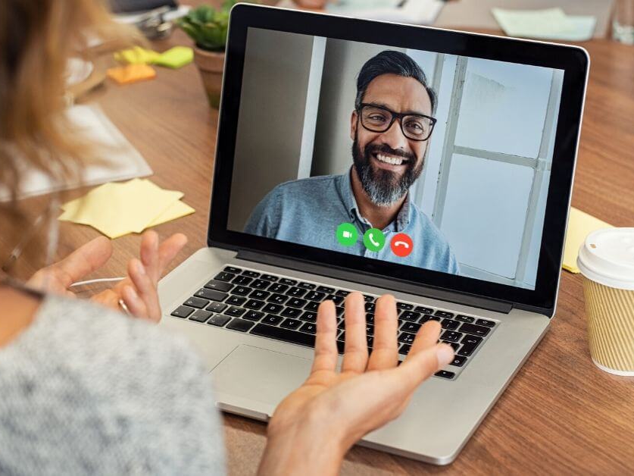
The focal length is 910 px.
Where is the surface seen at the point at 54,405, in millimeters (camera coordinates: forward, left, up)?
(478, 137, -88)

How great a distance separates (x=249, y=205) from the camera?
1.06 meters

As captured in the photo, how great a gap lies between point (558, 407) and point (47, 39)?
57 centimetres

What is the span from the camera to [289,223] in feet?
3.41

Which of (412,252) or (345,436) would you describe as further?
(412,252)

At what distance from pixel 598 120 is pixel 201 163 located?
64 centimetres

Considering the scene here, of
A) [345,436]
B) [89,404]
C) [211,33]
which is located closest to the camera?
[89,404]

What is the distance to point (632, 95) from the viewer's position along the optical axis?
152 centimetres

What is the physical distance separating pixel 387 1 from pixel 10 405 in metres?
1.55

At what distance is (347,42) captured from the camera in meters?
1.01

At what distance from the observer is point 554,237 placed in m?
0.91

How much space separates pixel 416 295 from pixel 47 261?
41 cm

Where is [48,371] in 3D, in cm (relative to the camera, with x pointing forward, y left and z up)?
(48, 14, -7)

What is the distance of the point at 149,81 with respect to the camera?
1.62m

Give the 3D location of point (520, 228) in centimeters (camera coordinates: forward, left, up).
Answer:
(93, -21, 1)

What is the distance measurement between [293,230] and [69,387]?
57 cm

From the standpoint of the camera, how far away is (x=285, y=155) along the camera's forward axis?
3.40 feet

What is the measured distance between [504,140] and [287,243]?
273mm

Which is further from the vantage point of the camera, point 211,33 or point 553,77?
point 211,33

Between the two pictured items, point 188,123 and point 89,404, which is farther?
point 188,123

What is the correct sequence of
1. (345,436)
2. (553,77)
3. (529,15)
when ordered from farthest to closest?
(529,15) → (553,77) → (345,436)

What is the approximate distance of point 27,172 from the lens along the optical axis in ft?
1.64

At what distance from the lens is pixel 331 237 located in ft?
3.34
